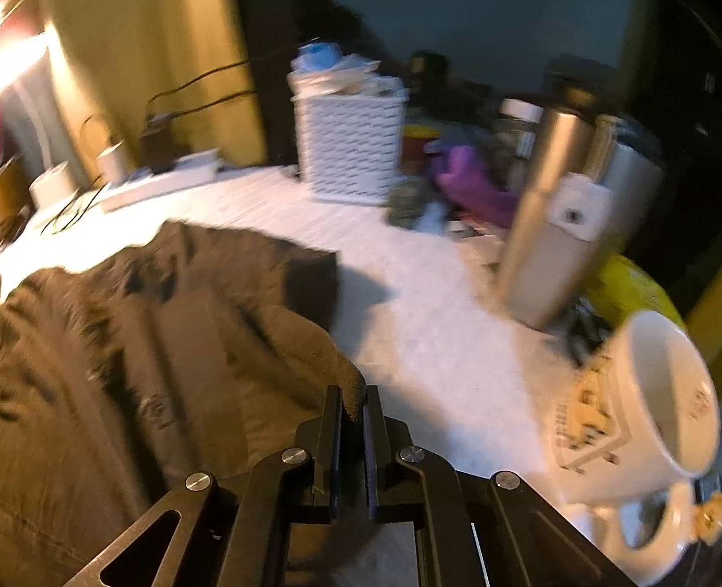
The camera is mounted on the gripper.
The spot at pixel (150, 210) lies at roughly 31.1 centimeters from the camera.
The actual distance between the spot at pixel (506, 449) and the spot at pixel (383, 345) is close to 10.0 centimeters.
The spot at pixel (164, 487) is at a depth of 10.8 centimeters.
